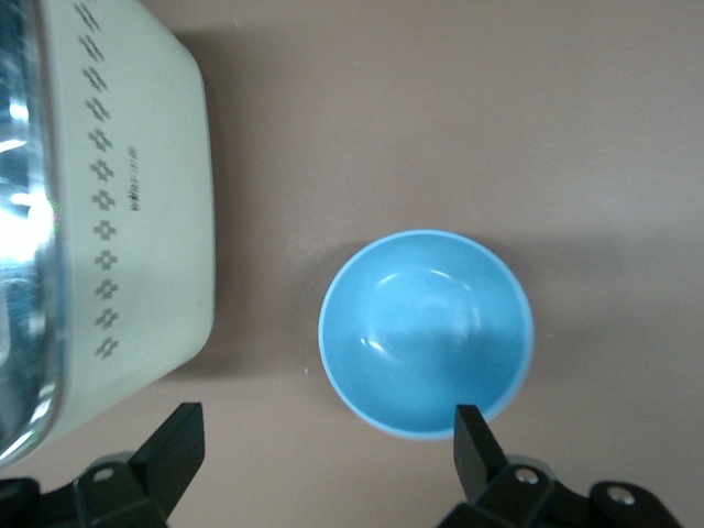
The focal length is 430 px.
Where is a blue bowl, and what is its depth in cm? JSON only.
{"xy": [426, 327], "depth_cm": 30.2}
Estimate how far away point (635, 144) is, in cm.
30.3
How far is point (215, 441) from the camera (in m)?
0.33
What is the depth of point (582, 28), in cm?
30.2
